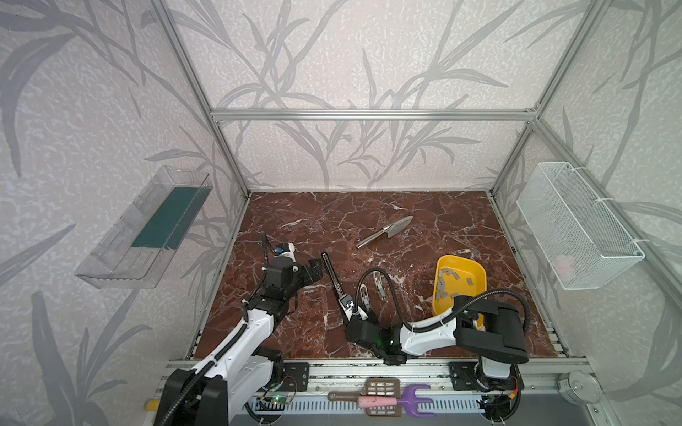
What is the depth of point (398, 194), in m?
1.23
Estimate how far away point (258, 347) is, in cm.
69.0
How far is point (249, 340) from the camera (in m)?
0.52
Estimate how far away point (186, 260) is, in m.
0.87
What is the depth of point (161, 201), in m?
0.76
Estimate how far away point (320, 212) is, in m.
1.16
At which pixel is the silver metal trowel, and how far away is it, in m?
(392, 229), 1.081 m
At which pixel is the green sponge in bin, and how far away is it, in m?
(173, 223), 0.646 m
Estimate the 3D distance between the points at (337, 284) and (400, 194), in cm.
53.8
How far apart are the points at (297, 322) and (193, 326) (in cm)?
36.8
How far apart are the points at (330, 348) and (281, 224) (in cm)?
53.9
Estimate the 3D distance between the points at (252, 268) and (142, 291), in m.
0.33
